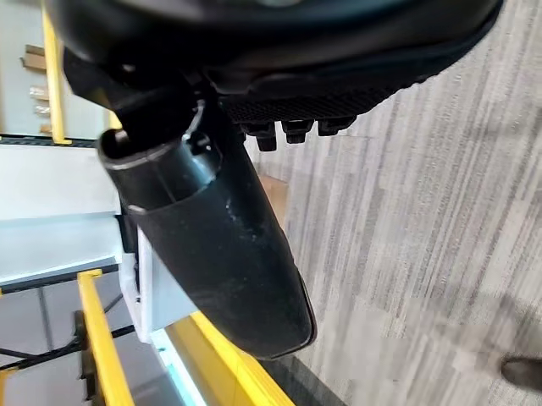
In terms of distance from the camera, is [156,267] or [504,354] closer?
[504,354]

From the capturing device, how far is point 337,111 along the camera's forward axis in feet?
0.244

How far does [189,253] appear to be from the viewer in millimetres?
65

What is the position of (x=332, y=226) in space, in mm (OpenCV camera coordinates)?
(217, 50, 857)

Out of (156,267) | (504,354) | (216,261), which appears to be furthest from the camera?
(156,267)

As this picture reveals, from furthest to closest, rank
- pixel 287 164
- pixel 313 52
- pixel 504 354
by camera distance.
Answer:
pixel 287 164 > pixel 504 354 > pixel 313 52

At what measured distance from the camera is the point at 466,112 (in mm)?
548

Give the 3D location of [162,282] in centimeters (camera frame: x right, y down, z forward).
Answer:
(-32.6, 21.9, 79.8)

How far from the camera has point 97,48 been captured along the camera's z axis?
44 mm

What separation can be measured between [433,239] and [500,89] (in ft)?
1.113

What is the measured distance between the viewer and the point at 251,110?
0.228 ft

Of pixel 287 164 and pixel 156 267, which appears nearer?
pixel 156 267

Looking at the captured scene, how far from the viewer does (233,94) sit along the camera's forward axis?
5.8 centimetres

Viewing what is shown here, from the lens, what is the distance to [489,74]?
1.670 ft

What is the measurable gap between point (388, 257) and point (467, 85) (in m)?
0.443

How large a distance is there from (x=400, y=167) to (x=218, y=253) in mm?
709

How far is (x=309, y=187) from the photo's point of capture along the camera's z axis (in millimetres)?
919

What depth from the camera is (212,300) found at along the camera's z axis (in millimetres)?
74

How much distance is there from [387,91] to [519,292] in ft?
2.239

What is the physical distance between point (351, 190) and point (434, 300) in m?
0.360

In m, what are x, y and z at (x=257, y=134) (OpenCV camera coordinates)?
(-0.005, -0.038, 0.126)

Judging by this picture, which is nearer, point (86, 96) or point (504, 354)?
point (86, 96)

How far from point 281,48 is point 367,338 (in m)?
0.914
